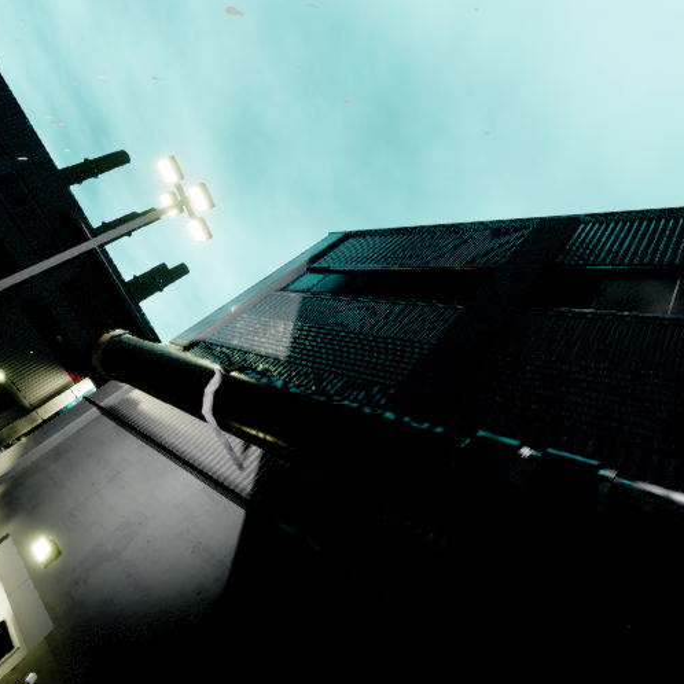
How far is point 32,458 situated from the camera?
10.0 meters

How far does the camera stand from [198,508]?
708 cm

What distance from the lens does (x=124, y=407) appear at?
35.4 ft

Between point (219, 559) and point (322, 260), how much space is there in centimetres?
1079

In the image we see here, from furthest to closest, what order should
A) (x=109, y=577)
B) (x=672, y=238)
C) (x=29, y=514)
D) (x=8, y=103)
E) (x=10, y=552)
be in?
(x=8, y=103) > (x=672, y=238) > (x=29, y=514) > (x=10, y=552) > (x=109, y=577)

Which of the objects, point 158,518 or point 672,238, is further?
point 672,238

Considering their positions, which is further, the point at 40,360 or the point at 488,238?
the point at 40,360

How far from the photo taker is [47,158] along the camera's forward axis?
30328mm

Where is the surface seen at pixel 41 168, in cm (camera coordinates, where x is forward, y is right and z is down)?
(3036, -2130, -1243)

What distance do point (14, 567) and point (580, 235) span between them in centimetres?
1305

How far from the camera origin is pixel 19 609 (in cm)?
673

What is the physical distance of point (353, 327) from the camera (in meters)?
10.3

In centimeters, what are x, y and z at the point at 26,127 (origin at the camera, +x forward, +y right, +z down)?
(2937, -2182, -1497)

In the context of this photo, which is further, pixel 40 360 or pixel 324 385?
pixel 40 360

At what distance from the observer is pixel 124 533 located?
23.6ft

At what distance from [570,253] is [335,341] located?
573 cm

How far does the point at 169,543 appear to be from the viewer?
6697mm

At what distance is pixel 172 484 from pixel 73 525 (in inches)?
69.3

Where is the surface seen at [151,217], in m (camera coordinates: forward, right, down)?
(11.63, -5.13, -3.39)

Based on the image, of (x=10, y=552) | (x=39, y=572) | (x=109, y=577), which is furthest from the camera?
(x=10, y=552)

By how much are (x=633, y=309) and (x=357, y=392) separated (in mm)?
5124

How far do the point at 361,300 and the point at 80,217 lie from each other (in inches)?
1197

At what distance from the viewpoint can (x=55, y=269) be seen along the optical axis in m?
32.0
